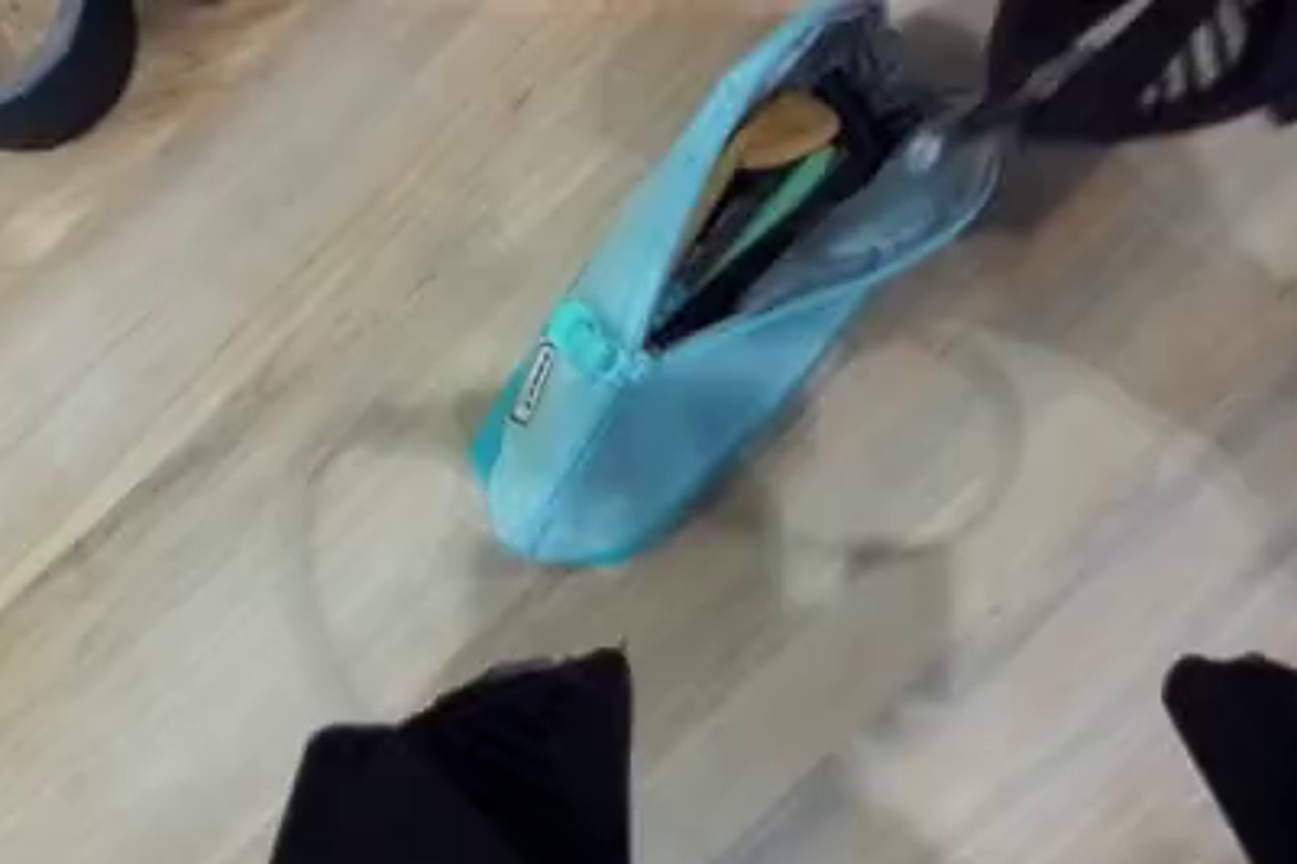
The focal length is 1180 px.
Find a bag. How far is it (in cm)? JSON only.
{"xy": [693, 357], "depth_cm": 38.9}
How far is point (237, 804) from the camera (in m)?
0.49
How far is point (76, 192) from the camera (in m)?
0.47
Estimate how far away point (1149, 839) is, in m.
0.50
